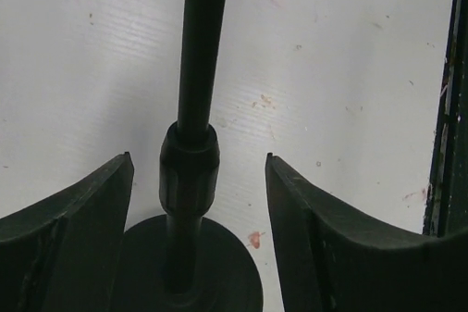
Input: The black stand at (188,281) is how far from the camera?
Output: Roughly 21.8 centimetres.
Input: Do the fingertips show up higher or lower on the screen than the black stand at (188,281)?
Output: The fingertips are higher in the frame.
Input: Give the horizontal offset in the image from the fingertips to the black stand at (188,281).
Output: 0.9 centimetres left, approximately.
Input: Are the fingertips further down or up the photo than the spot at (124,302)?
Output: In the photo, the fingertips appear further up.
